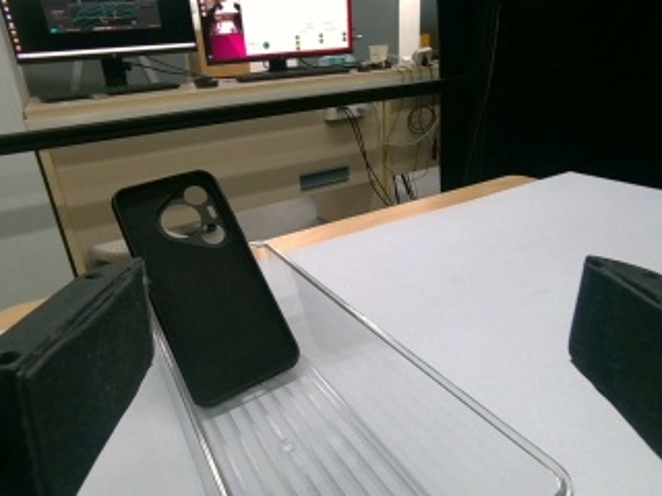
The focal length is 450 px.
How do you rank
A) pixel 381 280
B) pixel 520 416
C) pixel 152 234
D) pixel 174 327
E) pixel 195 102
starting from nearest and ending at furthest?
1. pixel 520 416
2. pixel 174 327
3. pixel 152 234
4. pixel 381 280
5. pixel 195 102

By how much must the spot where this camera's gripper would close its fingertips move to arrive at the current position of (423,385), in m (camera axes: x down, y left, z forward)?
(0.054, -0.036, 0.088)

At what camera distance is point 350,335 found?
0.256m

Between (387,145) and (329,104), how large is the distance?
1.918 ft

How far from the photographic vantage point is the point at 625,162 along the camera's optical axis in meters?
1.314

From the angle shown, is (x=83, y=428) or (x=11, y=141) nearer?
(x=83, y=428)

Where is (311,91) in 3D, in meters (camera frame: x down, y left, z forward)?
(-0.539, 0.070, 1.544)

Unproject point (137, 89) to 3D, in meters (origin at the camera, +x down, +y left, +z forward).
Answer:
(-0.540, 0.660, 1.495)

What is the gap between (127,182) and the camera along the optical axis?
4.483 ft

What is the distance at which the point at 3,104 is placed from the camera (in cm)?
110.9

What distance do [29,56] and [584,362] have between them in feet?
6.014

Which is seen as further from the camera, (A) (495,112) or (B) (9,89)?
(A) (495,112)

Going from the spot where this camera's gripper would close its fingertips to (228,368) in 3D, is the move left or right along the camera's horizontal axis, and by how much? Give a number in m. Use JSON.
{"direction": "left", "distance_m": 0.072}

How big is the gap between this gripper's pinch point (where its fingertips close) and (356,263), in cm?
35.4

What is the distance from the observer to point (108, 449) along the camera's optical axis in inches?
10.08

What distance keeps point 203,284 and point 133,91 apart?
56.04 inches

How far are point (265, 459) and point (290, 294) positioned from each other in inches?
4.43

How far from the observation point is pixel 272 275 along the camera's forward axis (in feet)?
1.114

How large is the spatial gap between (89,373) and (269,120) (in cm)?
154.3

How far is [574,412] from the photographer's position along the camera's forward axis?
270mm

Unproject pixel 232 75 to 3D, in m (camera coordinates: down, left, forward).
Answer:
(-0.714, 0.408, 1.832)

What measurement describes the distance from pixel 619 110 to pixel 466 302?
1.224 metres

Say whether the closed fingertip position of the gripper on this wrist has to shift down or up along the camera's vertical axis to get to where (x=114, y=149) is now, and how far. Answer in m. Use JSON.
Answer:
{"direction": "up", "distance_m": 0.303}

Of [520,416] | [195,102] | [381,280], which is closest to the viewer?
[520,416]

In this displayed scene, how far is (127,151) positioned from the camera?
133.5 centimetres

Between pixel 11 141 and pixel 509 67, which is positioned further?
pixel 509 67

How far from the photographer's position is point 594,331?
8.9 centimetres
